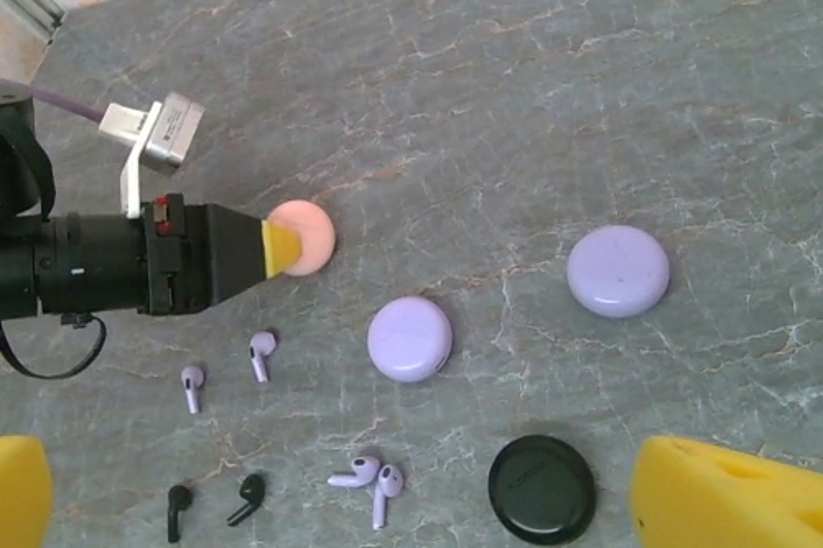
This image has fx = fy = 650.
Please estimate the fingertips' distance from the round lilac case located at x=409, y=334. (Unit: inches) About 10.7in from the round lilac case located at x=409, y=334.
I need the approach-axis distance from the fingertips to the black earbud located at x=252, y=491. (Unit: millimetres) 199mm forward.
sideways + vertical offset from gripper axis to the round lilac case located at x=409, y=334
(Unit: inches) To center the round lilac case located at x=409, y=334 on the tool axis, the gripper moves 1.6in right and 5.6in down.
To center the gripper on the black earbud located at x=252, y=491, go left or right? That's left.
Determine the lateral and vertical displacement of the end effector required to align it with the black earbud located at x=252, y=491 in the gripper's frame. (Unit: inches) In the gripper's own frame, pointing the fingers straight at the black earbud located at x=252, y=491 calls for a shift of 2.0in left and 9.1in down.
